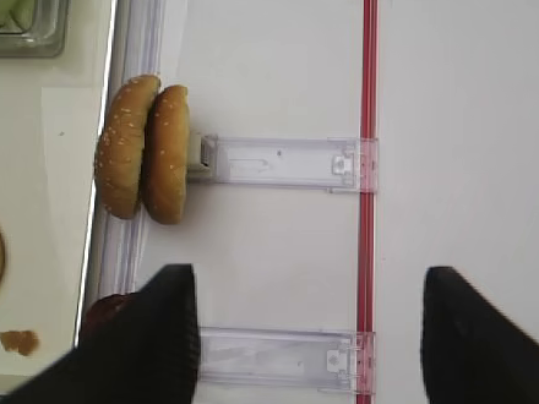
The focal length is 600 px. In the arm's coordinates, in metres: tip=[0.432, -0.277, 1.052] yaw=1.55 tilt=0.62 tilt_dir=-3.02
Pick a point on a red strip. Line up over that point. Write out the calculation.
Red strip: at (365, 290)
Where the gripper would land: (349, 297)
Error right in the image ≈ 0.011 m
Error up in the image ≈ 0.004 m
Image right, in the arm's axes = (cos(yaw), sin(yaw)) = (cos(1.55), sin(1.55)) = (0.021, 1.000)
Image up, in the arm's axes = (-sin(yaw), cos(yaw)) = (-1.000, 0.021)
Move = error right * image right + error up * image up = 0.011 * (0.021, 1.000) + 0.004 * (-1.000, 0.021) = (-0.004, 0.011) m
Target = tip + move = (0.432, -0.277) + (-0.004, 0.011) = (0.428, -0.266) m
Distance to move = sqrt((-0.004)^2 + 0.011^2) = 0.012 m
Lined up to begin with (within 0.02 m)? 0.012 < 0.02, so yes
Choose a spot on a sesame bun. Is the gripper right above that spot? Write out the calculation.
Sesame bun: at (120, 143)
Where the gripper would land: (349, 297)
Error right in the image ≈ -0.126 m
Error up in the image ≈ 0.084 m
Image right, in the arm's axes = (cos(yaw), sin(yaw)) = (cos(1.55), sin(1.55)) = (0.021, 1.000)
Image up, in the arm's axes = (-sin(yaw), cos(yaw)) = (-1.000, 0.021)
Move = error right * image right + error up * image up = -0.126 * (0.021, 1.000) + 0.084 * (-1.000, 0.021) = (-0.087, -0.124) m
Target = tip + move = (0.432, -0.277) + (-0.087, -0.124) = (0.345, -0.401) m
Distance to move = sqrt((-0.087)^2 + (-0.124)^2) = 0.151 m
Lined up (within 0.02 m)? 0.151 >= 0.02, so no
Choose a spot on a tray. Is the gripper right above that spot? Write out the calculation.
Tray: at (22, 168)
Where the gripper would land: (349, 297)
Error right in the image ≈ -0.231 m
Error up in the image ≈ 0.089 m
Image right, in the arm's axes = (cos(yaw), sin(yaw)) = (cos(1.55), sin(1.55)) = (0.021, 1.000)
Image up, in the arm's axes = (-sin(yaw), cos(yaw)) = (-1.000, 0.021)
Move = error right * image right + error up * image up = -0.231 * (0.021, 1.000) + 0.089 * (-1.000, 0.021) = (-0.094, -0.229) m
Target = tip + move = (0.432, -0.277) + (-0.094, -0.229) = (0.338, -0.506) m
Distance to move = sqrt((-0.094)^2 + (-0.229)^2) = 0.248 m
Lined up (within 0.02 m)? 0.248 >= 0.02, so no
